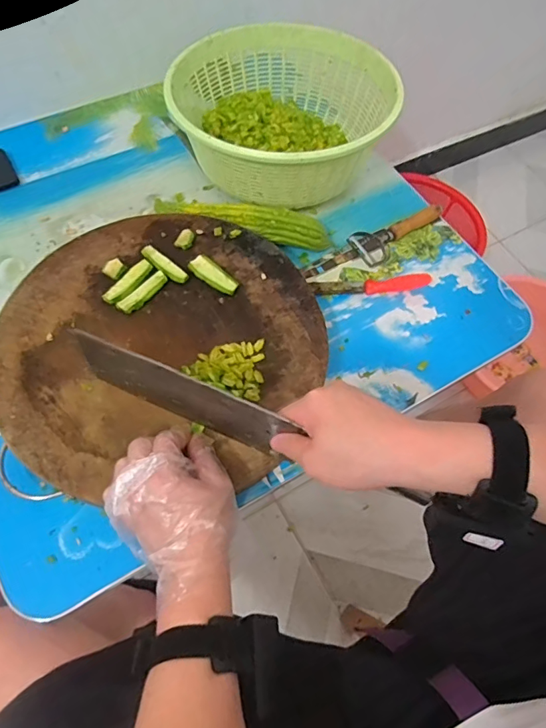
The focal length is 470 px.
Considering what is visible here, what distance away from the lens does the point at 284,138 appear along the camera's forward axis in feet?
2.035

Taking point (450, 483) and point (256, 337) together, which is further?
point (256, 337)

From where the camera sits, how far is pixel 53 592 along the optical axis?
43.1 cm

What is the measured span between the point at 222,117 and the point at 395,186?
0.265 metres

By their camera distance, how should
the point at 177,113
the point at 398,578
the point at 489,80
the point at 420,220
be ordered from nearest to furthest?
the point at 177,113 < the point at 420,220 < the point at 398,578 < the point at 489,80

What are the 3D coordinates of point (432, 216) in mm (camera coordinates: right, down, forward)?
(214, -198, 636)

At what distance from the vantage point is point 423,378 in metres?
0.550

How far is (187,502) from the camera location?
37.2cm

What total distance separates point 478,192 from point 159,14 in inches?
38.81

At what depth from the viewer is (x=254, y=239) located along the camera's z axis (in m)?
0.566

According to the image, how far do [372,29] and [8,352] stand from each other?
52.70 inches

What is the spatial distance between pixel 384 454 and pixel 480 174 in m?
1.295

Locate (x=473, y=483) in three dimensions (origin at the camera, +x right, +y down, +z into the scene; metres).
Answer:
(0.126, 0.075, 0.297)

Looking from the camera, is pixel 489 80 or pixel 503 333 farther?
pixel 489 80

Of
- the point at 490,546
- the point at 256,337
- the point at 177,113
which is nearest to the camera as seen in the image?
the point at 490,546

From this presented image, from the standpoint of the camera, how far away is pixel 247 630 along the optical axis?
1.190ft

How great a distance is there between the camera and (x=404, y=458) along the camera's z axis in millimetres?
305

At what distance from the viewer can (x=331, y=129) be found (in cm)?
70.9

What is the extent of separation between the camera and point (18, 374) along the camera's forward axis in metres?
0.472

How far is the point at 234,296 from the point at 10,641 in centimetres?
38.1

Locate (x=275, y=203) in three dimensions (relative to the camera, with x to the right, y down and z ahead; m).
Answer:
(0.004, -0.205, 0.604)

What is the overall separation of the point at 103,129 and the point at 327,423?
616 mm

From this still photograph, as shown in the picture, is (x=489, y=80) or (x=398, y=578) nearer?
(x=398, y=578)
